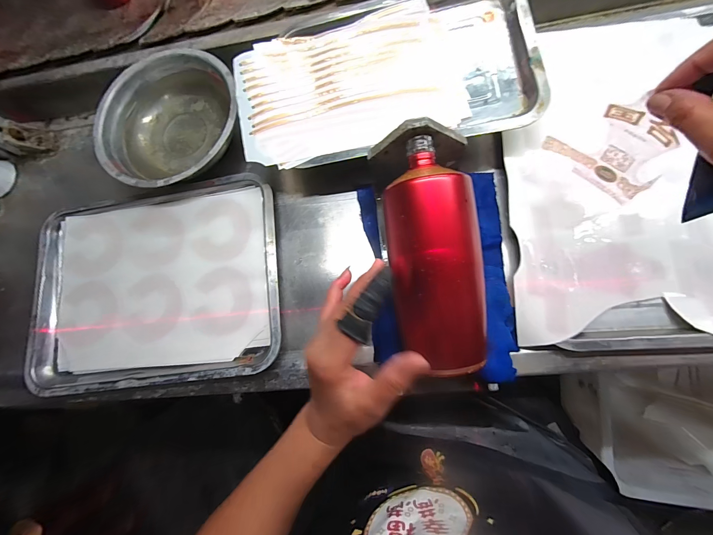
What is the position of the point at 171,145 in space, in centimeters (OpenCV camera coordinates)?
(-27.1, -17.9, 46.0)

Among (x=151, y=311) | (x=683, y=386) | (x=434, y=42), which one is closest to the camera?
(x=434, y=42)

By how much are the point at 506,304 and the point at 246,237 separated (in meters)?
0.323

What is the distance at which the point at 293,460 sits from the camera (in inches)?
10.97

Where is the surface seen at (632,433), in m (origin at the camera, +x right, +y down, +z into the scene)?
(0.699, 0.421, 0.795)

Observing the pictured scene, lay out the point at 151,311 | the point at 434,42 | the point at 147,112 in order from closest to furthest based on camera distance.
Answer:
the point at 434,42 → the point at 151,311 → the point at 147,112

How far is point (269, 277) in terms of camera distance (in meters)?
0.387

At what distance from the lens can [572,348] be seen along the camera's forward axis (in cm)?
31.6

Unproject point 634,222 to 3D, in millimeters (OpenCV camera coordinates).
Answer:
(312, -51, 352)

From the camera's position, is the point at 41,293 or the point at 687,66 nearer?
the point at 687,66

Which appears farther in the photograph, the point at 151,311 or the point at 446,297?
the point at 151,311

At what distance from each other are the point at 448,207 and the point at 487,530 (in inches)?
9.73

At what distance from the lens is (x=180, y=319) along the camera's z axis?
16.31 inches

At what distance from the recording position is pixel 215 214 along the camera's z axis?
428mm

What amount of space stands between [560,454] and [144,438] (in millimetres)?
938

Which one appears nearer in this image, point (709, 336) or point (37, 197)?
point (709, 336)

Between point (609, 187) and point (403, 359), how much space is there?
0.952 ft

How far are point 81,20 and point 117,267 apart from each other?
42.7 centimetres

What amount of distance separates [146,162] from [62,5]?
0.365m

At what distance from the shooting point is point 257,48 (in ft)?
1.317

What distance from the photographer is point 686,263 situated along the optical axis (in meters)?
0.333

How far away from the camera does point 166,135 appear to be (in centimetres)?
46.2

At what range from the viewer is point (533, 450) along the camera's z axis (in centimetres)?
34.5
